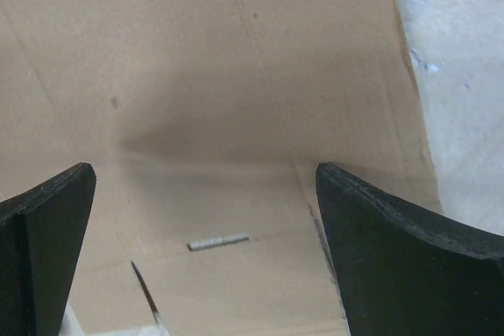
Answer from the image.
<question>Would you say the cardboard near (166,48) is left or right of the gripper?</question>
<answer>left</answer>
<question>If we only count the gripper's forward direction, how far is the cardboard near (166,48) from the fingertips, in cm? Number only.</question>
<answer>3.6</answer>
